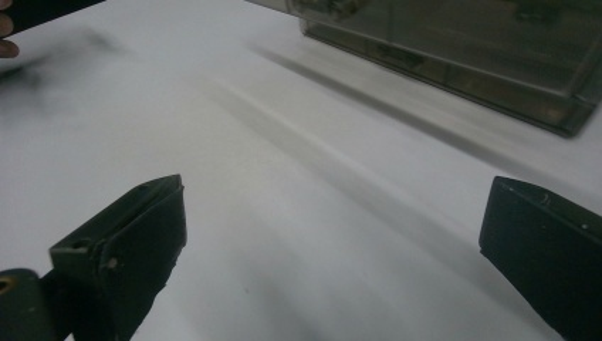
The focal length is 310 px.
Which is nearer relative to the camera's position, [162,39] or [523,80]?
[523,80]

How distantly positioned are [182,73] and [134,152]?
10.2 centimetres

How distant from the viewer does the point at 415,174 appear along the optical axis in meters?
0.176

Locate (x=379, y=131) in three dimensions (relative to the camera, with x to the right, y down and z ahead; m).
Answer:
(0.052, -0.025, 0.202)

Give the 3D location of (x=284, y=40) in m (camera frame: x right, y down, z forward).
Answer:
(-0.015, -0.127, 0.302)

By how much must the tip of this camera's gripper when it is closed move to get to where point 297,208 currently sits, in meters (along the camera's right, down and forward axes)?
(-0.011, 0.015, 0.060)

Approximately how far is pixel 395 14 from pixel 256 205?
118mm

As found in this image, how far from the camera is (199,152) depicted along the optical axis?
0.702ft

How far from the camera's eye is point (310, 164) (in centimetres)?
19.2

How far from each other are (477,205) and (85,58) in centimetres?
40.2

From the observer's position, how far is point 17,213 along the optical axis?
202mm

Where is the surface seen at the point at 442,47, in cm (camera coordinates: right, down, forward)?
(5.8, -5.0, 12.5)

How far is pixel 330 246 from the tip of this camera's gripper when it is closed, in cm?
5.3

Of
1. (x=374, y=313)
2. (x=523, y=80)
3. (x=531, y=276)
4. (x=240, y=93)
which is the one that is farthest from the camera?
(x=240, y=93)

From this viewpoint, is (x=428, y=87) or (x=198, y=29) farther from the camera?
(x=198, y=29)

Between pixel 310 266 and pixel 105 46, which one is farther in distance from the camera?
pixel 105 46

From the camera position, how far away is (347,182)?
0.587 ft

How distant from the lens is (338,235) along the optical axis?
158 mm

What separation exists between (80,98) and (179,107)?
112 millimetres

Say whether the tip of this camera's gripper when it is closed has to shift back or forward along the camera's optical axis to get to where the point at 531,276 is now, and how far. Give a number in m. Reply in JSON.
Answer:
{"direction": "back", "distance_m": 0.041}

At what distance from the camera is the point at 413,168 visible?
0.586ft

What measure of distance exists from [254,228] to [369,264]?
63 millimetres

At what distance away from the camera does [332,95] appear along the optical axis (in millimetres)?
233

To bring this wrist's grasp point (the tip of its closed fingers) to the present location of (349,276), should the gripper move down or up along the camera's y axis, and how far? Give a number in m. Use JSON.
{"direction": "down", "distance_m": 0.043}

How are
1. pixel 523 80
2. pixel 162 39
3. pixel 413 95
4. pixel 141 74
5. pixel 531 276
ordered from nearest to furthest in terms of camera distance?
1. pixel 531 276
2. pixel 523 80
3. pixel 413 95
4. pixel 141 74
5. pixel 162 39

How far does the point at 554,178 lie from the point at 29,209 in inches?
12.47

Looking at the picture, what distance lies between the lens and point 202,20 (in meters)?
0.364
